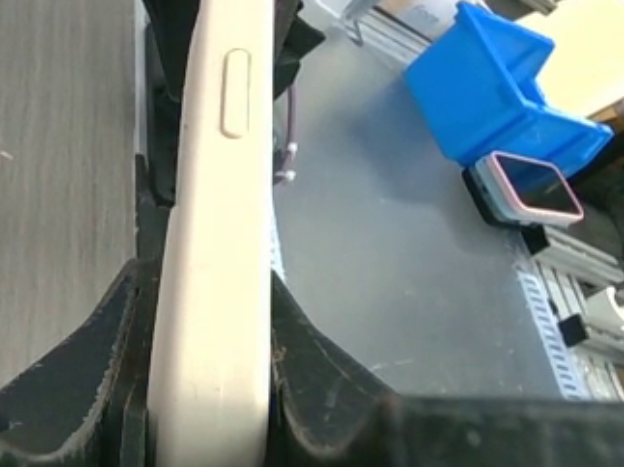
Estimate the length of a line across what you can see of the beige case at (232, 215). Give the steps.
True size ≈ 1.2 cm
Edges: (172, 215), (269, 216)
Size in the image = √((269 - 172)² + (216 - 215)²) = 97 px
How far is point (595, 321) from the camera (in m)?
0.793
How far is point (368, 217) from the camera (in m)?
0.694
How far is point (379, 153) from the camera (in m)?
0.773
